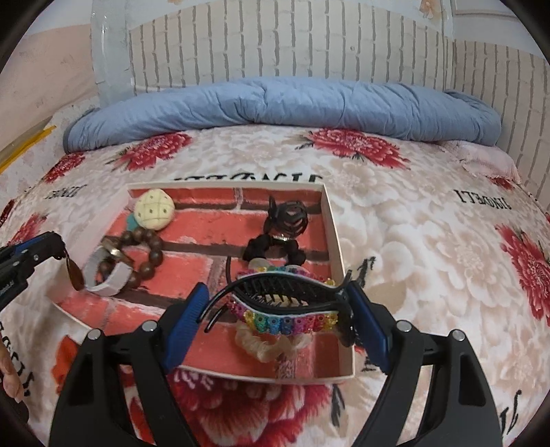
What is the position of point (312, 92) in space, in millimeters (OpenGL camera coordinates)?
(117, 423, -572)

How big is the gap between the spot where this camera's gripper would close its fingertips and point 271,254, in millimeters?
100

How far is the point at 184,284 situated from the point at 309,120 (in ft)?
1.88

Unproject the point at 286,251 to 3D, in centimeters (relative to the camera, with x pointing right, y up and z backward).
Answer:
(1.1, -2.8, -22.5)

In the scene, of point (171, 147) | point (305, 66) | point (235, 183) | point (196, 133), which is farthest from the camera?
point (305, 66)

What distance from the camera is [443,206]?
29.7 cm

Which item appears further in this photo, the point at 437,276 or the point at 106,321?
the point at 437,276

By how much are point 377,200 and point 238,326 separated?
263 millimetres

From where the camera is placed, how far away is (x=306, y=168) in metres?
0.38

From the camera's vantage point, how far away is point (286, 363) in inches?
5.62

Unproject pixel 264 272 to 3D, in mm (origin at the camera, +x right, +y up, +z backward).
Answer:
(-6, -25, -111)

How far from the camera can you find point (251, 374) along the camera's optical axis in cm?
13.6

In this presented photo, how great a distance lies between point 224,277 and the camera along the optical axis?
0.20 metres

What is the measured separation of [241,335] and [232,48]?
1.12 metres

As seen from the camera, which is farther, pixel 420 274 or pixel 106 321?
pixel 420 274

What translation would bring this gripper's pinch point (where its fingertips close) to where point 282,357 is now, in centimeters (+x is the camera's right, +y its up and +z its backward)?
(0.4, -6.9, -1.8)

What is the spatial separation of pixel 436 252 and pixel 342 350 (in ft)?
0.62

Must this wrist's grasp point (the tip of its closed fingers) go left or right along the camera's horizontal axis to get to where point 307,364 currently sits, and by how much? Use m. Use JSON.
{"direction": "right", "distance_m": 0.024}

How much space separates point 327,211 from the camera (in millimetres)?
250

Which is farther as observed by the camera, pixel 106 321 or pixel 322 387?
pixel 106 321

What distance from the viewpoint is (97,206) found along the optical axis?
0.30 m

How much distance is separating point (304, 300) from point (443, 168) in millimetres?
586

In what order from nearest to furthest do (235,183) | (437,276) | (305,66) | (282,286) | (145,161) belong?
(282,286) < (437,276) < (235,183) < (145,161) < (305,66)

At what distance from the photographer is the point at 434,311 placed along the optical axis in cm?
16.1

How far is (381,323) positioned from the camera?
2.75 inches

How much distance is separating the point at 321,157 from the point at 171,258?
333 mm

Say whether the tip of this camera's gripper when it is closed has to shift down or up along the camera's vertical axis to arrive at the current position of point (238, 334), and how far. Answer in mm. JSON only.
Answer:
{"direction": "down", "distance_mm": 48}
